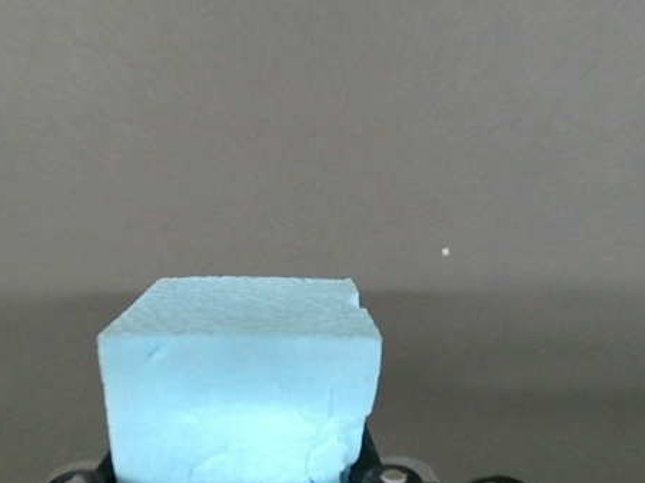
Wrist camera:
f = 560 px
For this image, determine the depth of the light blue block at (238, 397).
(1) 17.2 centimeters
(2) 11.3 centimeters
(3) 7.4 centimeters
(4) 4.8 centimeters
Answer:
(2)
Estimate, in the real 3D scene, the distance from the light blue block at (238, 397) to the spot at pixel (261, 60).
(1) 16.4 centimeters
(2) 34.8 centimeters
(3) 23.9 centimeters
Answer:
(1)
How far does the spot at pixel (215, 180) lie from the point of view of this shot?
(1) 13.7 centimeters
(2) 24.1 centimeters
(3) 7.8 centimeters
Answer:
(2)
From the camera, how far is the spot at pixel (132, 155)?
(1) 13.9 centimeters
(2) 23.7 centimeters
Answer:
(2)
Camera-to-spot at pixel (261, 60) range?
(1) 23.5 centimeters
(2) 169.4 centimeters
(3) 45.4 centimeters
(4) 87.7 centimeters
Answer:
(1)
